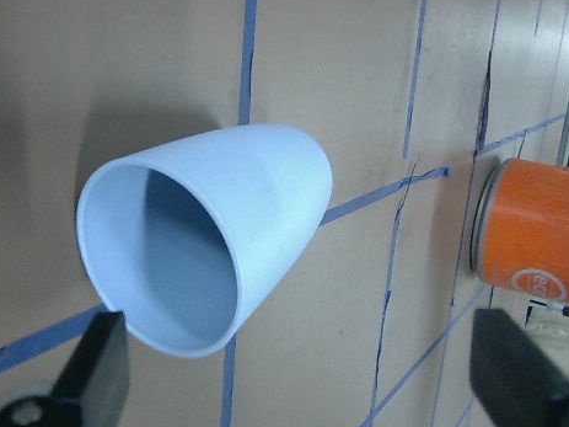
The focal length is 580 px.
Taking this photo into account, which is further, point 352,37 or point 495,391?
point 352,37

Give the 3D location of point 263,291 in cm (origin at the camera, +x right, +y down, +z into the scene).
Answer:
(-0.8, 3.0, 22.4)

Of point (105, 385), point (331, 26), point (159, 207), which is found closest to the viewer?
point (105, 385)

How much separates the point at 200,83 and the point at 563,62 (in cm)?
102.4

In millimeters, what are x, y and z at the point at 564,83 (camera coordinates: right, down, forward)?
(559, -261, 1158)

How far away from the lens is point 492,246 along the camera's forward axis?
76.3 centimetres

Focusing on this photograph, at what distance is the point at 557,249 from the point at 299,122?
49.9cm

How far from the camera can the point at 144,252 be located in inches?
9.99

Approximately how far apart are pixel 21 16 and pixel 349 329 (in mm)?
379

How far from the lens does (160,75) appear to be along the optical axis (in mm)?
251

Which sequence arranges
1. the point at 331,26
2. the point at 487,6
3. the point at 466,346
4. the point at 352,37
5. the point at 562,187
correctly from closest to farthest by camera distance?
1. the point at 331,26
2. the point at 352,37
3. the point at 487,6
4. the point at 562,187
5. the point at 466,346

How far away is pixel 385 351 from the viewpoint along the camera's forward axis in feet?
1.923

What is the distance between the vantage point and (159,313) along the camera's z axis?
242mm

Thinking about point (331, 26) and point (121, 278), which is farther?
point (331, 26)

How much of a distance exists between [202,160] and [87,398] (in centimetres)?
11.1

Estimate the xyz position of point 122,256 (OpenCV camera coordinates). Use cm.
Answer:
(-7.0, 1.8, 24.5)

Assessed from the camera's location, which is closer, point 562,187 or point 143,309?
point 143,309

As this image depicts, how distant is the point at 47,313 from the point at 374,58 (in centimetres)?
29.9

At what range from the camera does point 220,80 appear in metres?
0.286

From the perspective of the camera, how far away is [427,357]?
2.364 ft

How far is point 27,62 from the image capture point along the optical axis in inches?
7.73

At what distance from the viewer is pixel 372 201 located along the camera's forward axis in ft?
1.578

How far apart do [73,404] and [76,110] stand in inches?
5.53
